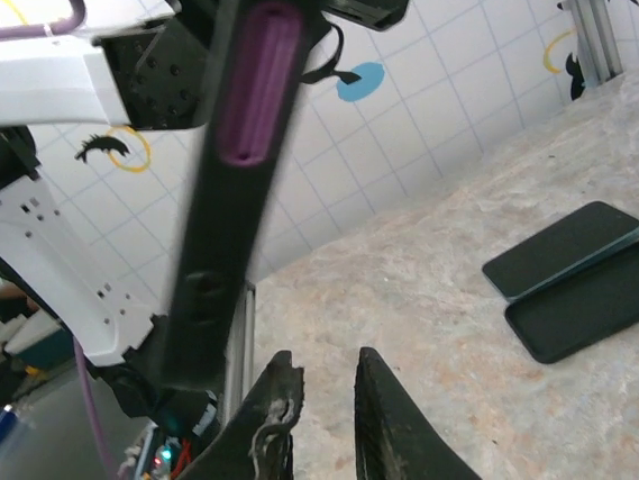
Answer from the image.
Along the approach direction, how far must the gripper still advance to reach the loose phone?
A: 30.8 centimetres
B: 19.0 centimetres
A
What's the remaining forward stroke to the empty case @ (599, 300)?
A: 23.7 centimetres
B: 47.2 centimetres
A
teleop check: sideways distance from claw to the empty case?
A: 23.9 centimetres to the right
B: 23.9 centimetres to the left
A
